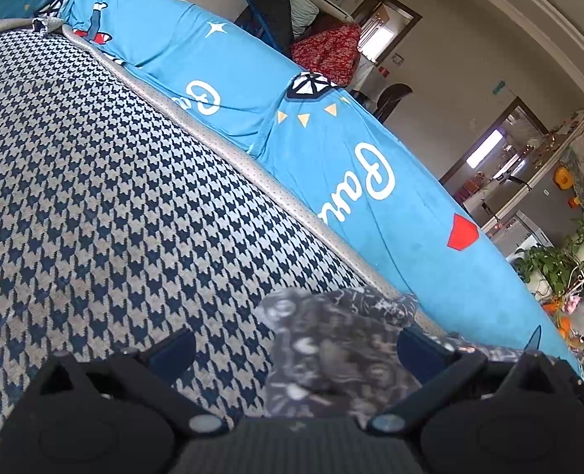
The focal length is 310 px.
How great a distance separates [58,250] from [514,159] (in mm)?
4826

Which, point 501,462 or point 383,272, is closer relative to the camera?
point 501,462

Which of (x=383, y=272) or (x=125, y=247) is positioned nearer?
(x=125, y=247)

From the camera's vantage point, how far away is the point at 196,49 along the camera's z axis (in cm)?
45.1

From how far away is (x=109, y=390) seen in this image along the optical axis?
75 mm

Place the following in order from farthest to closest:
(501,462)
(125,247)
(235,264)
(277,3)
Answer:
(277,3) > (235,264) > (125,247) > (501,462)

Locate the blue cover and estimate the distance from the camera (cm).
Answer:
(331, 159), 45.2 cm

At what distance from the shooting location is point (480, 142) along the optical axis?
141.58 inches

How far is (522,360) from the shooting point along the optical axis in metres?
0.07

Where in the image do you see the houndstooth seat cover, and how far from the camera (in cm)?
(101, 201), 27.2 cm

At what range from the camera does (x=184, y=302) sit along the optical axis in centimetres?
25.8

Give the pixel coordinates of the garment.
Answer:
(331,346)

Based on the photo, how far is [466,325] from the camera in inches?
18.15

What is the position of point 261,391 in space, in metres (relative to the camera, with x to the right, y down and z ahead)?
(-0.026, 0.130, 0.239)

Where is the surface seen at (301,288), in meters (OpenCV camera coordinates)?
(0.011, 0.058, 0.349)

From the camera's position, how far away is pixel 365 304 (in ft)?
1.17

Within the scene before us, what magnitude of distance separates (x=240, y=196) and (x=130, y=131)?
183 mm

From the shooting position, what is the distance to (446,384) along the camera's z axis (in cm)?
6.9

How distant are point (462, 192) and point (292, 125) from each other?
14.305 feet

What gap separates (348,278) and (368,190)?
135mm
